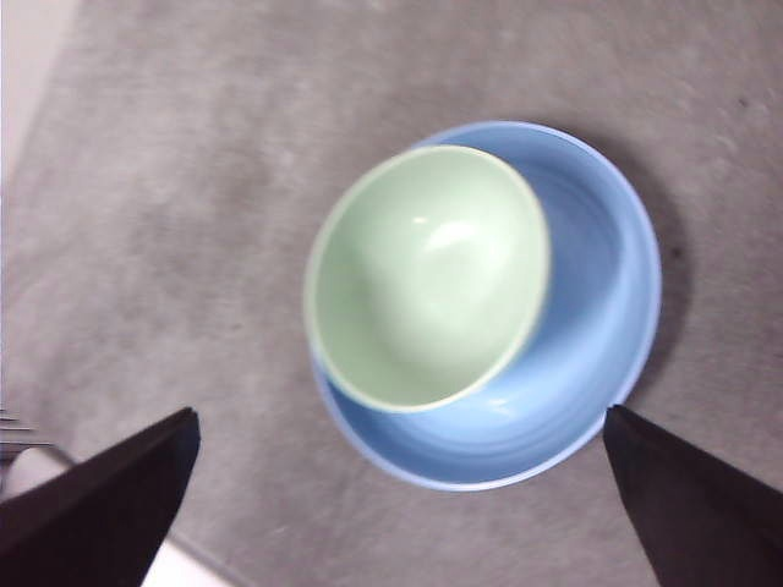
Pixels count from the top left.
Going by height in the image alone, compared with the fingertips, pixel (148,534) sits lower.
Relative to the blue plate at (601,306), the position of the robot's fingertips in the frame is lower.
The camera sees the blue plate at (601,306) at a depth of 27.9 cm.
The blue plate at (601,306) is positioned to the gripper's right.
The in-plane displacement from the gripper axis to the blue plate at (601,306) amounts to 10.0 cm to the right and 3.6 cm down.
